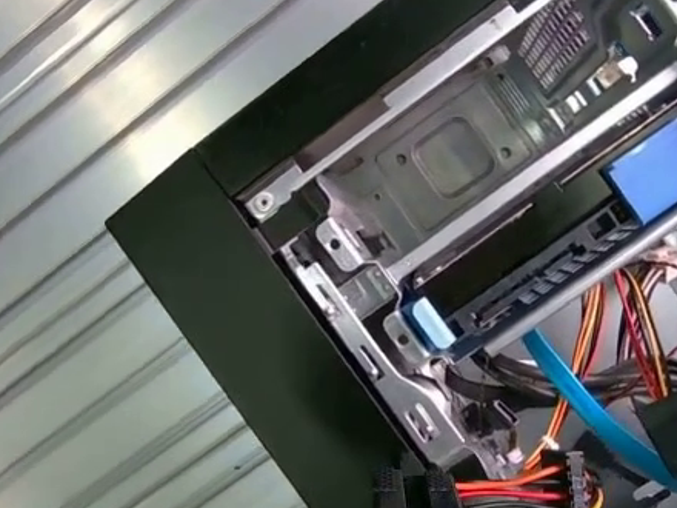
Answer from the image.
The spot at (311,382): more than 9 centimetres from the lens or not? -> yes
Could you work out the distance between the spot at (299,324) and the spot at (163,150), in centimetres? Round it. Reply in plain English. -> Straight-line distance, the spot at (299,324) to the spot at (163,150): 23 centimetres.
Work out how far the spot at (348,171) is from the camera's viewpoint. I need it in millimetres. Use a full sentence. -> In camera coordinates, the spot at (348,171) has a depth of 343 millimetres.
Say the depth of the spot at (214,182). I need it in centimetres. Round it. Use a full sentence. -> The spot at (214,182) appears at a camera distance of 18 centimetres.
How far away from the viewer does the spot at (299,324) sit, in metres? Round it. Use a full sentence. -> From where the picture was taken, the spot at (299,324) is about 0.18 metres away.
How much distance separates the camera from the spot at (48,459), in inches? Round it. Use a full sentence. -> The z-distance from the camera to the spot at (48,459) is 15 inches.
